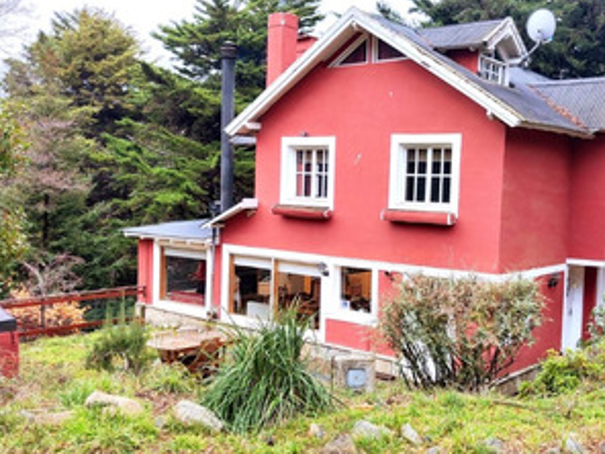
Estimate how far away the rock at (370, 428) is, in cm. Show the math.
Edges: (352, 427), (392, 433)
Physical span ≈ 33.2 cm
Span in the image = √((392 - 352)² + (433 - 427)²) = 40 px
Focal length ≈ 660 px
Distance = focal length · physical span / span in the image = 660 · 33.2 / 40 = 547.8 cm
